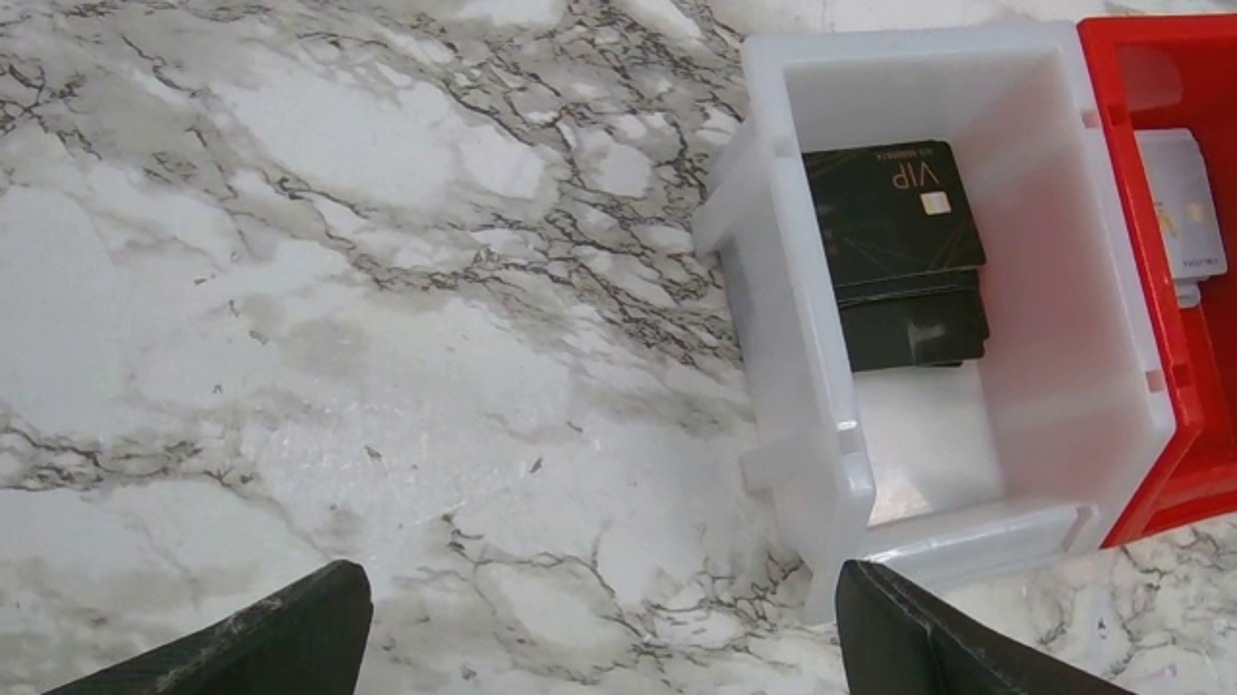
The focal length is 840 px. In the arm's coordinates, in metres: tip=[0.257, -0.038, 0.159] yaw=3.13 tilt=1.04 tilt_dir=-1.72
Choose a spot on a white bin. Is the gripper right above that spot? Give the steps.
White bin: at (949, 473)
Where the gripper would land: (526, 592)
Error right in the image: about 0.165 m
Error up in the image: about 0.047 m
Image right, in the arm's axes = (cos(yaw), sin(yaw)) = (cos(3.13), sin(3.13)) = (-1.000, 0.012)
Image up, in the arm's axes = (-sin(yaw), cos(yaw)) = (-0.012, -1.000)
Move = error right * image right + error up * image up = 0.165 * (-1.000, 0.012) + 0.047 * (-0.012, -1.000) = (-0.166, -0.045) m
New position = tip + move = (0.257, -0.038) + (-0.166, -0.045) = (0.091, -0.083) m
Length of the move = sqrt((-0.166)^2 + (-0.045)^2) = 0.172 m
Lined up (within 0.02 m)? 0.172 >= 0.02, so no
